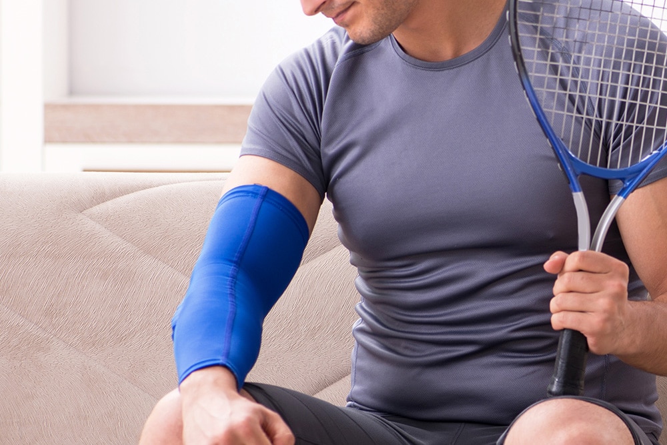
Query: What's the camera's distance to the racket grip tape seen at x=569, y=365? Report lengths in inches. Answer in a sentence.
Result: In camera coordinates, the racket grip tape seen at x=569, y=365 has a depth of 52.2 inches.
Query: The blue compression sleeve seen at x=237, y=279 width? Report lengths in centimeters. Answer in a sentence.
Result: In reality, the blue compression sleeve seen at x=237, y=279 is 10.3 centimeters wide.
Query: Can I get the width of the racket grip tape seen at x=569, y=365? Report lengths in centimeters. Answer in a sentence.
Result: To grasp the racket grip tape seen at x=569, y=365, the gripper must open about 3.0 centimeters.
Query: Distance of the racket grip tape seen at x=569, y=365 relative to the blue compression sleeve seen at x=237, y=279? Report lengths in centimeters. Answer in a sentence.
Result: distance from the blue compression sleeve seen at x=237, y=279 to the racket grip tape seen at x=569, y=365 is roughly 39.3 centimeters
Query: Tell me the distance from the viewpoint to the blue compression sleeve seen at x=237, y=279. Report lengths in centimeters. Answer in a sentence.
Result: From where the picture was taken, the blue compression sleeve seen at x=237, y=279 is about 148.4 centimeters away.
